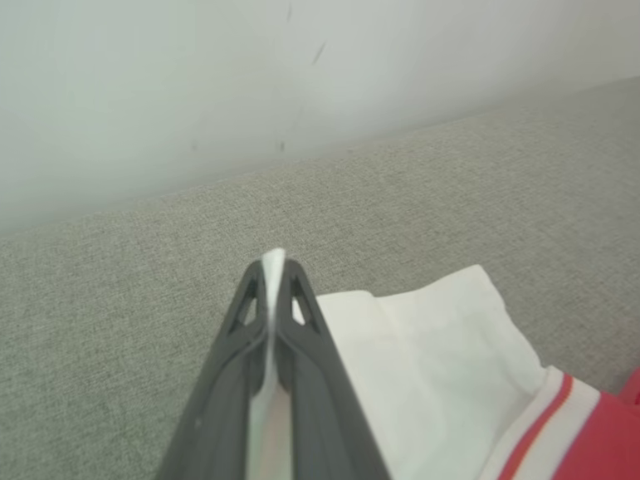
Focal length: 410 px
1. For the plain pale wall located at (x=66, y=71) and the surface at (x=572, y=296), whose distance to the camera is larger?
The plain pale wall located at (x=66, y=71).
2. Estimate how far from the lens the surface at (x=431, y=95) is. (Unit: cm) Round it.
48 centimetres.
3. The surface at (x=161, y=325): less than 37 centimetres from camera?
Yes.
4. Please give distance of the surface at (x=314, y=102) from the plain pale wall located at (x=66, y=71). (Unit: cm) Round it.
22 centimetres.
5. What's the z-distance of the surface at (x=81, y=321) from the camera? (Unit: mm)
155 millimetres.
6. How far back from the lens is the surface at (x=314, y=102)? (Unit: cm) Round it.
41 centimetres.
